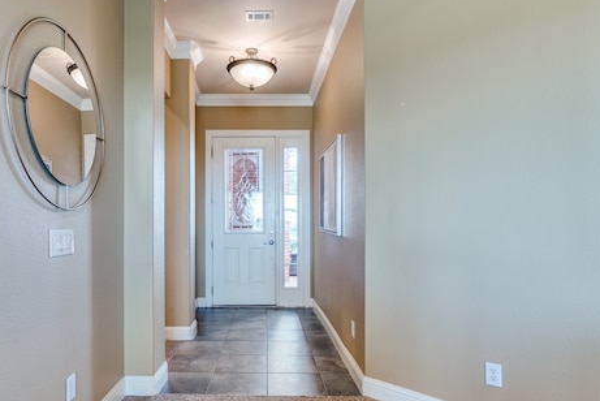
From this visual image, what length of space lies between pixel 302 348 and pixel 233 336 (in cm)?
72

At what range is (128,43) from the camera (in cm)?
227

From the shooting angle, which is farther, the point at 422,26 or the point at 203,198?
the point at 203,198

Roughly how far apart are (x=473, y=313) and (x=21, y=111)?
7.37 ft

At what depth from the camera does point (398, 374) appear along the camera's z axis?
219 cm

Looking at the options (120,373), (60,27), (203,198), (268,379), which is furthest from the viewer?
(203,198)

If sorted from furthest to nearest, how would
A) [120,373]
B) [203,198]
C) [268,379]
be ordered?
[203,198]
[268,379]
[120,373]

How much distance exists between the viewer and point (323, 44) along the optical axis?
3.54m

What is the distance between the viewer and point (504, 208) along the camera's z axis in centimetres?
193

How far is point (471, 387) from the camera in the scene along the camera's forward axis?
1967mm

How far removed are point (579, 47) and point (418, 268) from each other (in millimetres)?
1246

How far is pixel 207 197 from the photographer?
4.59 m

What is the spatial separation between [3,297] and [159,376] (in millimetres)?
1412

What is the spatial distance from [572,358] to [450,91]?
1404 mm

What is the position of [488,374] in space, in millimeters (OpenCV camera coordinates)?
(948, 890, 1930)

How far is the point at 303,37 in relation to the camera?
339 cm

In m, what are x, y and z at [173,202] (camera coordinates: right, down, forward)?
(-1.20, 0.02, 3.35)

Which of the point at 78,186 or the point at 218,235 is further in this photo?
the point at 218,235

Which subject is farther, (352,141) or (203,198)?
(203,198)

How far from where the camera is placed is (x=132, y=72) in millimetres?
2259

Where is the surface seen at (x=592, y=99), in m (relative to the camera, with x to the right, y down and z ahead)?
(1.25, -0.43, 1.76)

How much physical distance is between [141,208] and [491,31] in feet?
7.09

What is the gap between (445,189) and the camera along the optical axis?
2090 mm
